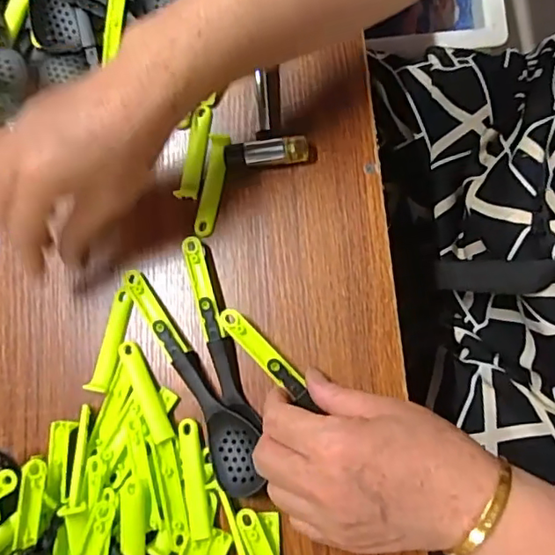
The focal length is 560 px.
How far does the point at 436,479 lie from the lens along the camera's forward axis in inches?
11.47

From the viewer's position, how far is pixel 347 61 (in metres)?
0.424

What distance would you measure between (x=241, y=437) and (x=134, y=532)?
0.092 m

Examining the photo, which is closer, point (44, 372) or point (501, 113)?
point (44, 372)

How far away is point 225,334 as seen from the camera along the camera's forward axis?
386 millimetres

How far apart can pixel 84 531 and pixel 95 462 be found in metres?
0.043

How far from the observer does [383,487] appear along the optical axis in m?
0.293

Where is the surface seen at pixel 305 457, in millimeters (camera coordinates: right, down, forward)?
(16, 100, 312)

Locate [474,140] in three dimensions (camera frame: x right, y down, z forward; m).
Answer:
(0.173, -0.121, 0.486)

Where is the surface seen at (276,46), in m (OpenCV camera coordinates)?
(0.000, -0.140, 0.336)

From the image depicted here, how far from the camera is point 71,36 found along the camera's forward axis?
1.474 feet

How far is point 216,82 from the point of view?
13.19 inches

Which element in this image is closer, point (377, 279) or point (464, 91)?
point (377, 279)

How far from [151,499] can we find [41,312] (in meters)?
0.162

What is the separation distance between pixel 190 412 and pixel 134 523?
0.079m

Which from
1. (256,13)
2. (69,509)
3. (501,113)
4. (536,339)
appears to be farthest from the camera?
(501,113)

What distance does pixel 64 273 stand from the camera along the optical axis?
0.424 meters

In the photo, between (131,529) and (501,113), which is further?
(501,113)

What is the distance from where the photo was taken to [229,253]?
414mm

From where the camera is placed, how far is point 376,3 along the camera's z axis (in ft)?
1.112

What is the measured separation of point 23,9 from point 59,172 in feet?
0.666

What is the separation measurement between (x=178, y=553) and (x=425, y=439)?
0.611ft

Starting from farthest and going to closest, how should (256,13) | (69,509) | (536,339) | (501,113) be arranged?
(501,113) → (536,339) → (69,509) → (256,13)
